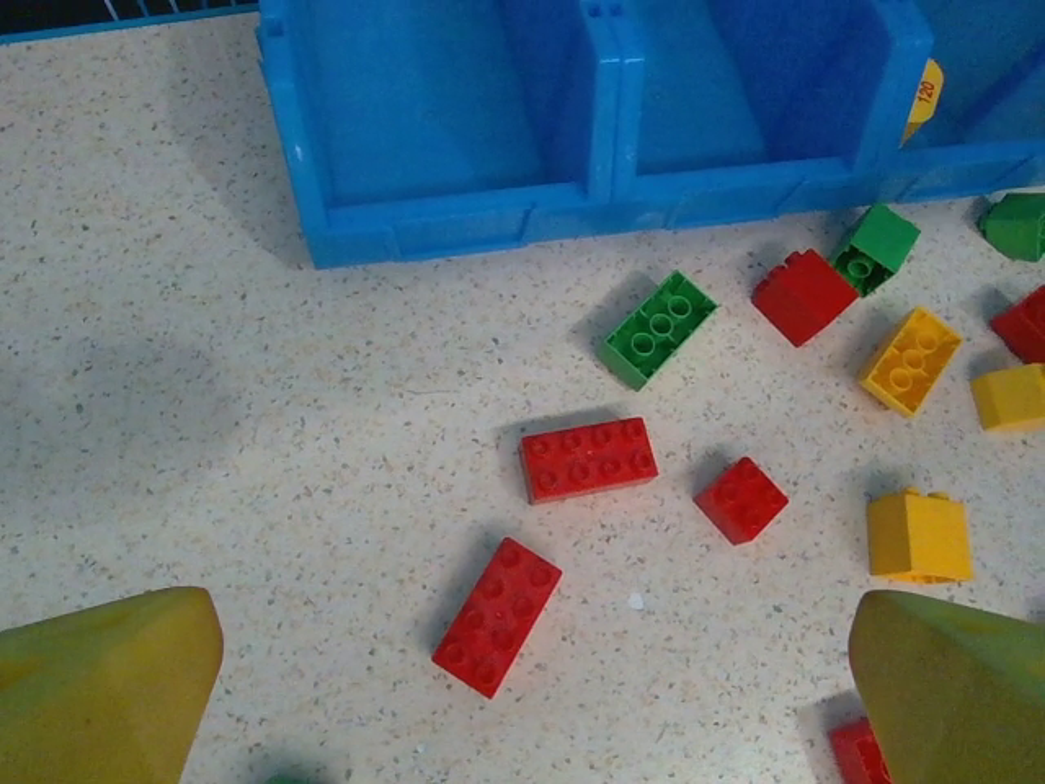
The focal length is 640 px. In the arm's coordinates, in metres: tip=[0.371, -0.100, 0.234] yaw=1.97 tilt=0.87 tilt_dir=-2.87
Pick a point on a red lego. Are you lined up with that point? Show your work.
Red lego: at (477, 652)
Spot straight below the gripper: (467, 640)
Offset right in the image ≈ 0.005 m
Offset up in the image ≈ -0.005 m
Image right, in the arm's axes = (cos(yaw), sin(yaw)) = (cos(1.97), sin(1.97)) = (-0.389, 0.921)
Image up, in the arm's axes = (-sin(yaw), cos(yaw)) = (-0.921, -0.389)
Move = offset right * image right + offset up * image up = 0.005 * (-0.389, 0.921) + (-0.005) * (-0.921, -0.389) = (0.003, 0.007) m
New position = tip + move = (0.371, -0.100) + (0.003, 0.007) = (0.374, -0.093) m
Length of the move = sqrt(0.003^2 + 0.007^2) = 0.008 m
Lined up (within 0.02 m)? 0.008 < 0.02, so yes
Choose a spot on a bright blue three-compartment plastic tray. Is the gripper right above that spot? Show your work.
Bright blue three-compartment plastic tray: at (451, 126)
Spot straight below the gripper: (467, 640)
Offset right in the image ≈ -0.021 m
Offset up in the image ≈ 0.298 m
Image right, in the arm's axes = (cos(yaw), sin(yaw)) = (cos(1.97), sin(1.97)) = (-0.389, 0.921)
Image up, in the arm's axes = (-sin(yaw), cos(yaw)) = (-0.921, -0.389)
Move = offset right * image right + offset up * image up = -0.021 * (-0.389, 0.921) + 0.298 * (-0.921, -0.389) = (-0.266, -0.135) m
New position = tip + move = (0.371, -0.100) + (-0.266, -0.135) = (0.105, -0.235) m
Length of the move = sqrt((-0.266)^2 + (-0.135)^2) = 0.298 m
Lined up (within 0.02 m)? 0.298 >= 0.02, so no
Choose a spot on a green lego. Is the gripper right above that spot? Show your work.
Green lego: at (673, 314)
Spot straight below the gripper: (467, 640)
Offset right in the image ≈ 0.105 m
Offset up in the image ≈ 0.165 m
Image right, in the arm's axes = (cos(yaw), sin(yaw)) = (cos(1.97), sin(1.97)) = (-0.389, 0.921)
Image up, in the arm's axes = (-sin(yaw), cos(yaw)) = (-0.921, -0.389)
Move = offset right * image right + offset up * image up = 0.105 * (-0.389, 0.921) + 0.165 * (-0.921, -0.389) = (-0.193, 0.033) m
New position = tip + move = (0.371, -0.100) + (-0.193, 0.033) = (0.178, -0.067) m
Length of the move = sqrt((-0.193)^2 + 0.033^2) = 0.196 m
Lined up (within 0.02 m)? 0.196 >= 0.02, so no
